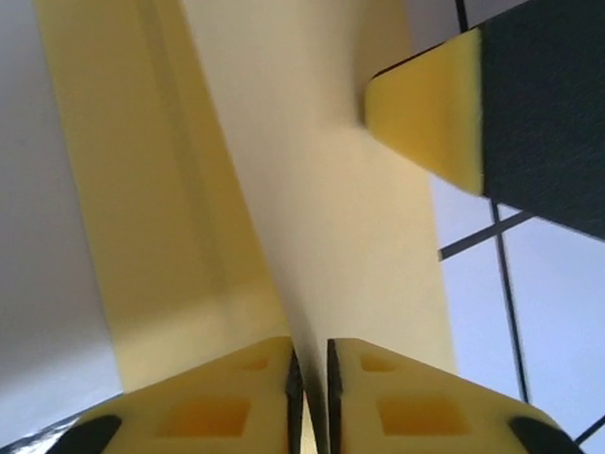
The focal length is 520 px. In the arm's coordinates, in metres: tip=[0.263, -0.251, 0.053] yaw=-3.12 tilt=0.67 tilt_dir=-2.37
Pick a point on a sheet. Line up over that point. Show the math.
Sheet: pixel (285, 55)
Going straight down, the gripper lands at: (226, 302)
Offset right in the picture ≈ 0.015 m
Offset up in the picture ≈ 0.065 m
Picture right, in the arm's axes = (cos(yaw), sin(yaw)) = (cos(-3.12), sin(-3.12)) = (-1.000, -0.022)
Picture up, in the arm's axes = (-sin(yaw), cos(yaw)) = (0.022, -1.000)
Move = offset right × picture right + offset up × picture up = 0.015 × (-1.000, -0.022) + 0.065 × (0.022, -1.000) = (-0.014, -0.065) m
Goal = tip + move = (0.263, -0.251) + (-0.014, -0.065) = (0.249, -0.316) m
Length of the move = √((-0.014)² + (-0.065)²) = 0.066 m
Lined up before the move (within 0.02 m)? 0.066 ≥ 0.02, so no
